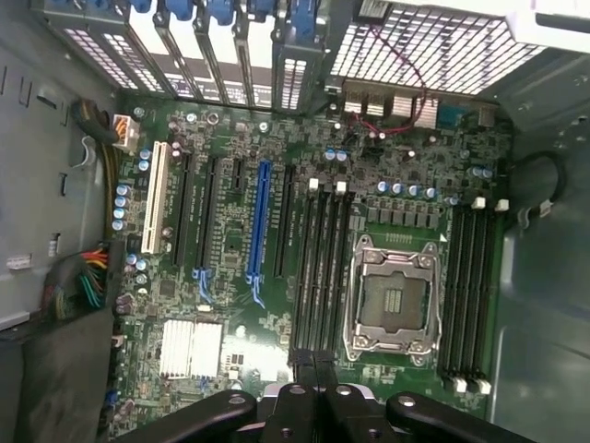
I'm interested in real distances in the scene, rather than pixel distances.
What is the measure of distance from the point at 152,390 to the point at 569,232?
0.327 metres

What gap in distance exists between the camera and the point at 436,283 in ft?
0.977

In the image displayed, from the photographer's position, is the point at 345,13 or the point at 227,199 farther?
the point at 227,199

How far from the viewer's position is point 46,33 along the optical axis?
19.6 cm

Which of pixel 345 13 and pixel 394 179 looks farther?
pixel 394 179

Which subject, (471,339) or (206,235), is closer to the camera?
(206,235)

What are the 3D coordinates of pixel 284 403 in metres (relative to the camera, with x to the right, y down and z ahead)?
(-0.002, 0.045, 0.091)

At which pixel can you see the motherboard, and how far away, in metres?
(230, 305), 0.291 metres

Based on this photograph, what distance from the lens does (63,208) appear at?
23.2 centimetres

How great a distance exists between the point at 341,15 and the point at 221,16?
0.060 metres

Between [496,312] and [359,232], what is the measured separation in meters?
0.136

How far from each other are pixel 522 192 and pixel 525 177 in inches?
0.47

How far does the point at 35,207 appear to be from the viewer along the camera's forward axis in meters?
0.204

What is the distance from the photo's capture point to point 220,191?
292mm

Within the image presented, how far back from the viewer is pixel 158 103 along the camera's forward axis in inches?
11.46

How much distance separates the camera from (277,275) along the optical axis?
29.2cm

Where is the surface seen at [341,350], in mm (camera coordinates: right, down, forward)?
(39, 101, 295)

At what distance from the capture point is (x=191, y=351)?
0.934 feet
